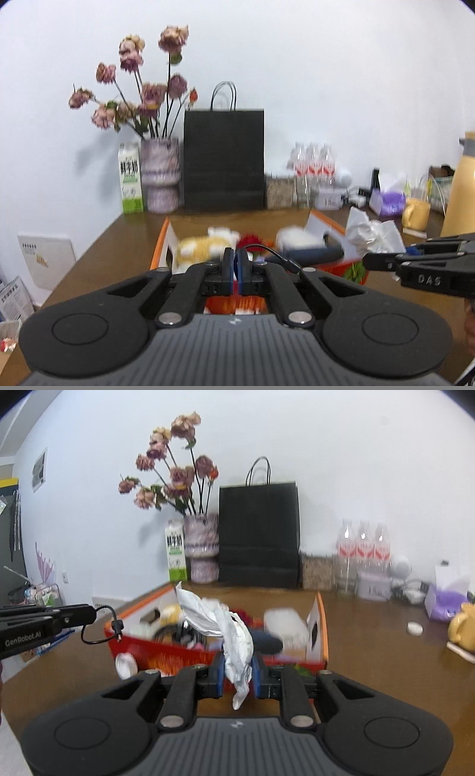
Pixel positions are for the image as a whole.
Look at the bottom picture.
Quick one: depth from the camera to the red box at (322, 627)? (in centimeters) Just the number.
28.9

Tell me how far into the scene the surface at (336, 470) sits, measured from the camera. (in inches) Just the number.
22.8

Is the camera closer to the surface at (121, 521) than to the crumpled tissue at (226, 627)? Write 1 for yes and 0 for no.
0

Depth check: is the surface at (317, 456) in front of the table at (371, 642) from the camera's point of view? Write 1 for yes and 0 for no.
0

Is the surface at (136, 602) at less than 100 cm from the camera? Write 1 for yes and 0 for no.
1

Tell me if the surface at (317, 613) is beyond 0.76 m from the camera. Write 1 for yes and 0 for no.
0

